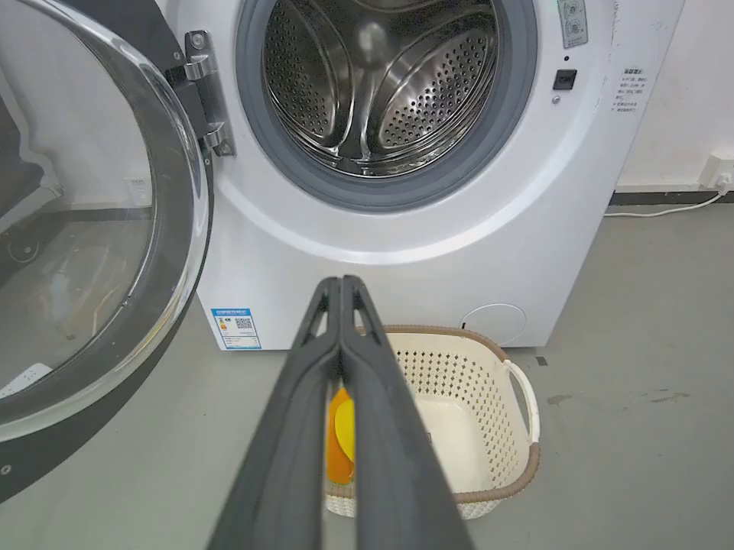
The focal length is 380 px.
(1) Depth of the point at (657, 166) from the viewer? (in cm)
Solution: ~105.3 cm
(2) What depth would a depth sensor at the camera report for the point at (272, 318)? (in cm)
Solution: ~64.1 cm
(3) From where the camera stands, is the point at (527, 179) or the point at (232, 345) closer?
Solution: the point at (527, 179)
